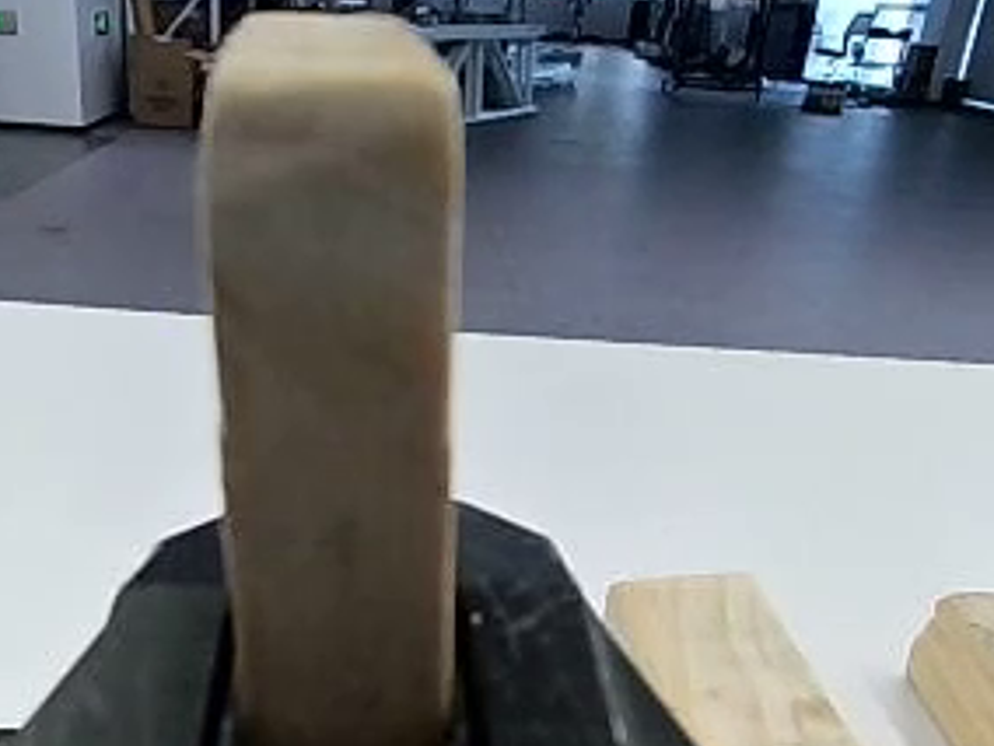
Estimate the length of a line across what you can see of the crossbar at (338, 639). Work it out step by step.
True span ≈ 1.3 cm
Opposite edges: (236, 639), (453, 639)
Span in pixels = 453 − 236 = 217 px
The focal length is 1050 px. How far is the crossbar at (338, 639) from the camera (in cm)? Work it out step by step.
Depth = focal length × true span / span in pixels = 1050 × 1.3 / 217 = 6.3 cm
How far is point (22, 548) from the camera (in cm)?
26.7
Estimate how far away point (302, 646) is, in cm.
6.2
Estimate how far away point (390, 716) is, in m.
0.064
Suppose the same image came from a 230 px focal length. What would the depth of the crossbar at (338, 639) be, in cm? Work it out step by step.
Depth = focal length × true span / span in pixels = 230 × 1.3 / 217 = 1.4 cm
